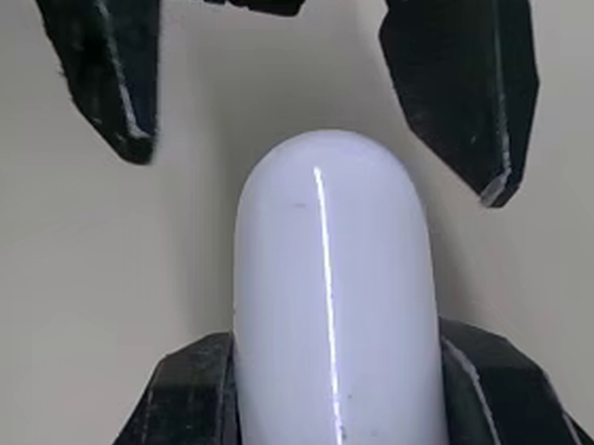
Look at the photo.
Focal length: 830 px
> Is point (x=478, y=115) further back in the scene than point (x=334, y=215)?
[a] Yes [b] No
[a]
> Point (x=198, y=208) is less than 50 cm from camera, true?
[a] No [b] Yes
[b]
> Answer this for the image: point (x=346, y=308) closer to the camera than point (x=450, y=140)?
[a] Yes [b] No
[a]
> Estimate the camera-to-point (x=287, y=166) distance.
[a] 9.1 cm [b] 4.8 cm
[a]
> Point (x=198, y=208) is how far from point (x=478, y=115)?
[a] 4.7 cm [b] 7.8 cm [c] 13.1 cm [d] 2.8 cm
[c]
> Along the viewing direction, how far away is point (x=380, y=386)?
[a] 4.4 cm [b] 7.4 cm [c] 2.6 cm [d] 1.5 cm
[b]
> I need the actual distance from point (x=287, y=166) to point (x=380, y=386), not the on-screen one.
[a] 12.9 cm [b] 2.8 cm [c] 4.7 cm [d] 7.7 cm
[b]
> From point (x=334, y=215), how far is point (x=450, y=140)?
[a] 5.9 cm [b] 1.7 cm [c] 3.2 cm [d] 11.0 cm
[a]
